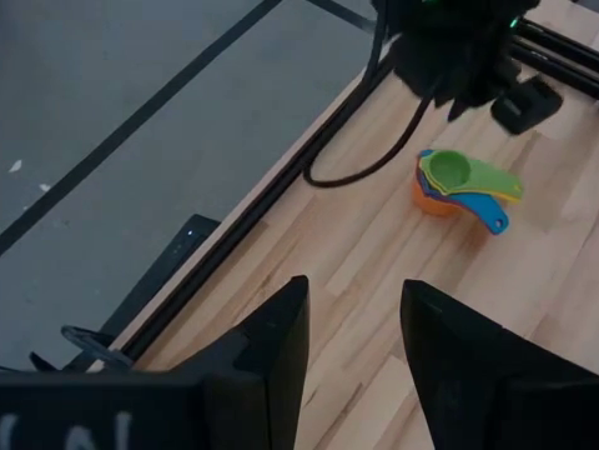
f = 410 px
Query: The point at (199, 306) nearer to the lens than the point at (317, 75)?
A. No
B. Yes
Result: B.
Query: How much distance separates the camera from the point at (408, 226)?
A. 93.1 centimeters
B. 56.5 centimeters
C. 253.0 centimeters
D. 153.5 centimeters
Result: B.
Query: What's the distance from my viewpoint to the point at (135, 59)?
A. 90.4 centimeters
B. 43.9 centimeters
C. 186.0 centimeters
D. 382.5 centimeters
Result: C.
